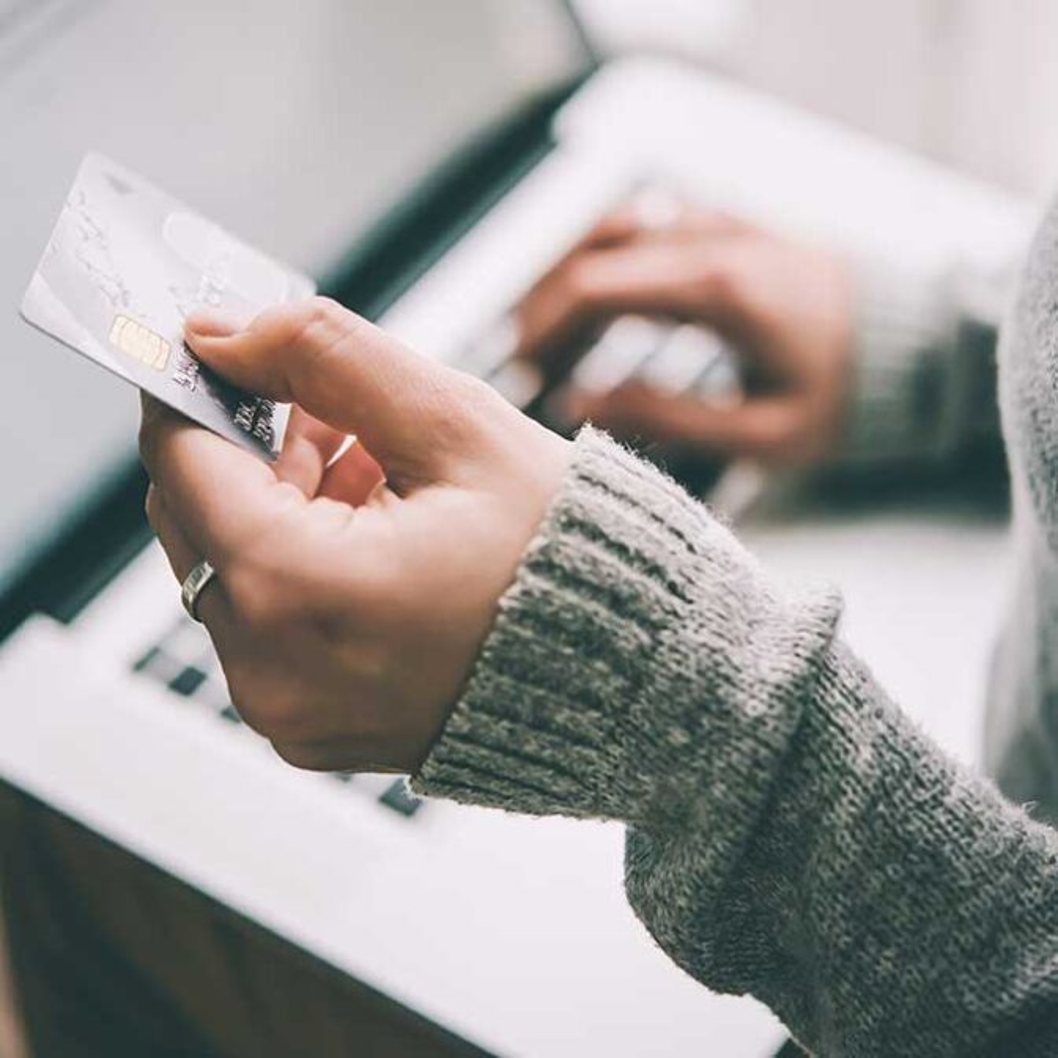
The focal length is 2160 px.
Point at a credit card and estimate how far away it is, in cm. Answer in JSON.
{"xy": [151, 296], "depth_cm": 54.4}
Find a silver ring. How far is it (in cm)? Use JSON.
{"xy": [196, 588], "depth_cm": 53.2}
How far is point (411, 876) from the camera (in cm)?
63.4
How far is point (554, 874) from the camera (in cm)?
63.9
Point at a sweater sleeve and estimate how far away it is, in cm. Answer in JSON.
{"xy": [923, 367], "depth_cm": 78.9}
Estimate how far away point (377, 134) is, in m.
0.746
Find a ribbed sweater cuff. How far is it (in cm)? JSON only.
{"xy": [624, 662], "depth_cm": 52.4}
